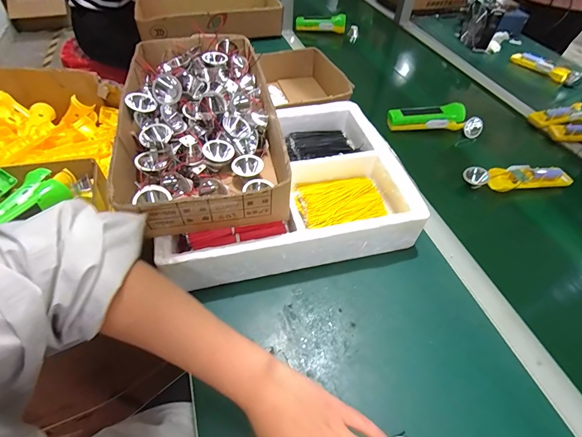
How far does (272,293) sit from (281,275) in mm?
32

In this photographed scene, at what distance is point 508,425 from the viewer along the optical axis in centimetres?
38.2

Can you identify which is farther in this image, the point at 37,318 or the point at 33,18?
the point at 33,18

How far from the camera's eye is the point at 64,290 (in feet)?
0.83

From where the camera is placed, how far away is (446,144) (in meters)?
0.78

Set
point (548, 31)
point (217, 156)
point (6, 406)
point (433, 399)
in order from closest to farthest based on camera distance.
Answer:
1. point (6, 406)
2. point (433, 399)
3. point (217, 156)
4. point (548, 31)

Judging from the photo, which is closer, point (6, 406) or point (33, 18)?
point (6, 406)

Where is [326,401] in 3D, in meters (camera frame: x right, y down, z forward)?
(0.033, 0.169, 0.309)

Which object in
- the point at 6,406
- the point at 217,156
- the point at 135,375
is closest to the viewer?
the point at 6,406

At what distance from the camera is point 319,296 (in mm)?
470

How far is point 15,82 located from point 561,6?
68.37 inches

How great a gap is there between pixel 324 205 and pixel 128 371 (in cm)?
52.3

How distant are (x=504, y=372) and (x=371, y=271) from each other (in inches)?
8.04

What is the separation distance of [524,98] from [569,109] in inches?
10.56

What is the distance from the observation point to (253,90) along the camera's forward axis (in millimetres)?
589

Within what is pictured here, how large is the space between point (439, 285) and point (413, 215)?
0.11 m

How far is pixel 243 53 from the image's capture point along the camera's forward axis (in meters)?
0.64

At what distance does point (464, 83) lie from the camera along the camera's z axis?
1.11 m

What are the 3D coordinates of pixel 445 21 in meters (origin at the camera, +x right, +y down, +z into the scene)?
(0.551, -0.703, 1.153)

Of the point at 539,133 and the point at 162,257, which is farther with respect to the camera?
the point at 539,133

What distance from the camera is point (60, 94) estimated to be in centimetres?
79.3

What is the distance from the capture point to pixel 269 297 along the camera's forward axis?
18.45 inches

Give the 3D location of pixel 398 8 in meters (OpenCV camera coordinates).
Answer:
(0.365, -0.712, 1.095)
